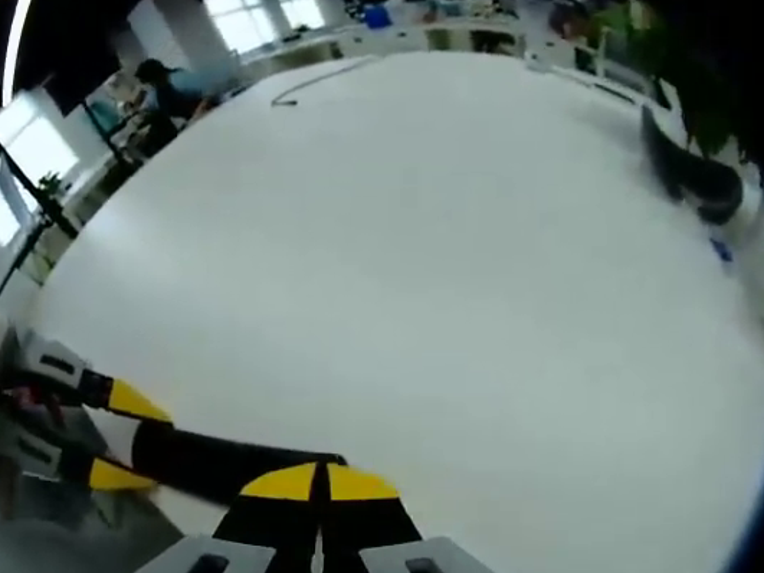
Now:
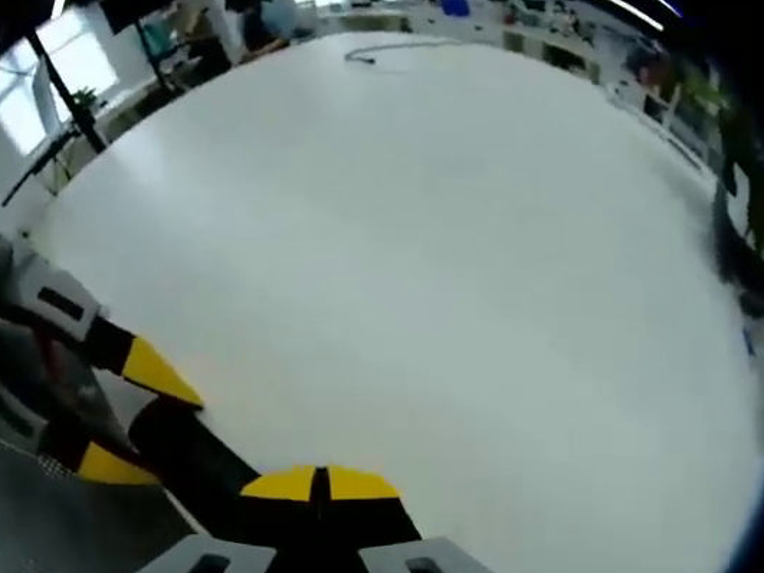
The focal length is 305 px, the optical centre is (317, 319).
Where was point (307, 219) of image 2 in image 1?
[240, 258]
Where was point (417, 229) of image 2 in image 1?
[328, 242]
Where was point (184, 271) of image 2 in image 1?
[152, 321]
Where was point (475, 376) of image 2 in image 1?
[387, 351]
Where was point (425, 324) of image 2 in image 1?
[337, 318]
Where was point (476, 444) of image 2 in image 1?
[397, 409]
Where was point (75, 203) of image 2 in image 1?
[58, 284]
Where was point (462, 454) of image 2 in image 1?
[385, 421]
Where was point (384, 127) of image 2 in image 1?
[303, 160]
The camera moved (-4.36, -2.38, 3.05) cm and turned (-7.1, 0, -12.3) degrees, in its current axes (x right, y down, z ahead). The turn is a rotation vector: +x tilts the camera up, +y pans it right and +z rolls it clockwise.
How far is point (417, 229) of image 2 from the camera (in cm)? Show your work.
Same point in image 1: (328, 242)
Lens distortion: too large to triangulate
Estimated depth ~ 19.2 cm
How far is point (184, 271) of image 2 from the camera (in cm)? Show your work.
Same point in image 1: (152, 321)
Lens distortion: too large to triangulate
Estimated depth ~ 21.8 cm
